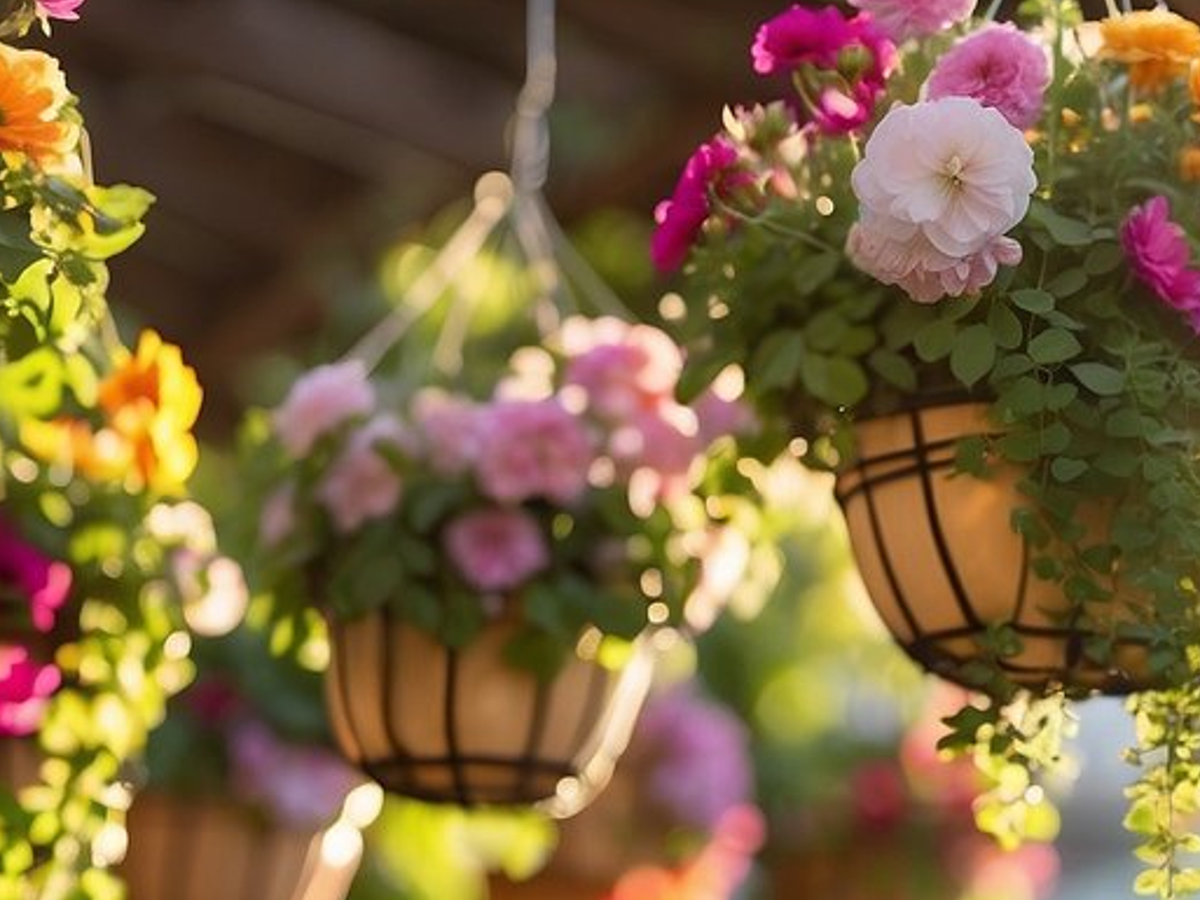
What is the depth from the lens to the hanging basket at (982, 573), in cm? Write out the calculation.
Opposite edges: (886, 413), (1082, 697)
Real size across the line of sight ≈ 24.7 cm
Size in pixels = √((1082 − 886)² + (697 − 413)²) = 345 px
Focal length ≈ 2840 px
Distance = focal length × real size ÷ size in pixels = 2840 × 24.7 ÷ 345 = 203.3 cm
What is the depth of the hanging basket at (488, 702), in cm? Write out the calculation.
Opposite edges: (325, 680), (640, 714)
Real size across the line of sight ≈ 28.8 cm
Size in pixels = √((640 − 325)² + (714 − 680)²) = 317 px
Distance = focal length × real size ÷ size in pixels = 2840 × 28.8 ÷ 317 = 258.0 cm
